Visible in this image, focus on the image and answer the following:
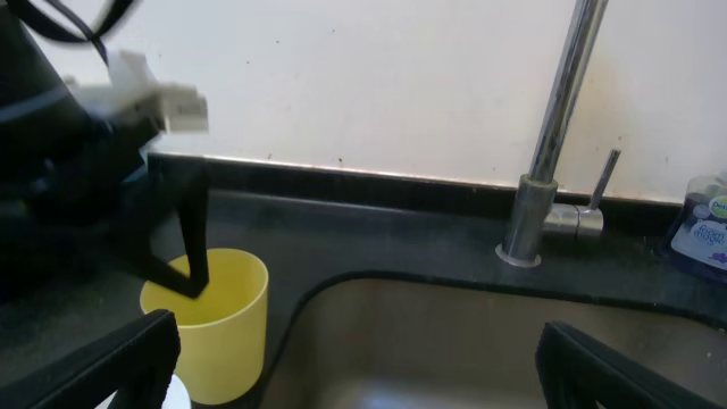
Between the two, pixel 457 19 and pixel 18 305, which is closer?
pixel 18 305

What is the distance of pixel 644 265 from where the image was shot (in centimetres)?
41.1

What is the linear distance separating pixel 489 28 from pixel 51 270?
1.680ft

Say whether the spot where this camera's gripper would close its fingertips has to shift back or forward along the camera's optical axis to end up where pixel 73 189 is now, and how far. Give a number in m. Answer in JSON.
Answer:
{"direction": "forward", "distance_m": 0.054}

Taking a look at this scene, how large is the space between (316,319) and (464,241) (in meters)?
0.200

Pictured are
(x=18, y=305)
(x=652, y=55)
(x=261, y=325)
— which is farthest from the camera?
(x=652, y=55)

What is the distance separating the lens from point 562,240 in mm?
441

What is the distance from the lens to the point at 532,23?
1.326 feet

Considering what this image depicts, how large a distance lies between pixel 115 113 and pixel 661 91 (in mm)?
524

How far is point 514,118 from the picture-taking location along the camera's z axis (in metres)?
0.449

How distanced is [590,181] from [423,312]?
0.290 m

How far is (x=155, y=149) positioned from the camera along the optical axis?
53.0 centimetres

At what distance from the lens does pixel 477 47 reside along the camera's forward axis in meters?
0.422

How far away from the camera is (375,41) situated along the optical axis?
433 millimetres

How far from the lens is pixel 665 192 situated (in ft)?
1.518

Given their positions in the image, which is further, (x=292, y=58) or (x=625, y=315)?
(x=292, y=58)

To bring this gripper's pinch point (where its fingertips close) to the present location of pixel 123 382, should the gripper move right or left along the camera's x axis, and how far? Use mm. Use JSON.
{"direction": "left", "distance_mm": 48}

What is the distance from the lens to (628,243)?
17.64 inches

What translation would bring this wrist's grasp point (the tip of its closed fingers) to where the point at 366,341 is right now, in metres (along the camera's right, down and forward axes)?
(0.004, 0.086, 0.240)

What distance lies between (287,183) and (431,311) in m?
0.261

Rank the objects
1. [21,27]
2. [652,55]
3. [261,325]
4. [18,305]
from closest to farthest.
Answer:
[21,27] < [261,325] < [18,305] < [652,55]

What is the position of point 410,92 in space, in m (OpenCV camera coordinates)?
(0.060, -0.140, 0.452)

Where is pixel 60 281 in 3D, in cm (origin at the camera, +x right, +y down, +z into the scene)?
(-28.2, 6.8, 34.5)

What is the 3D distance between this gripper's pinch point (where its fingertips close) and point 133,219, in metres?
0.123

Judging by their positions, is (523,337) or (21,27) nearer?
(21,27)

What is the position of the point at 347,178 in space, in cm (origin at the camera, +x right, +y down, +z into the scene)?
(-1.9, -3.9, 49.3)

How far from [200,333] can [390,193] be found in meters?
0.327
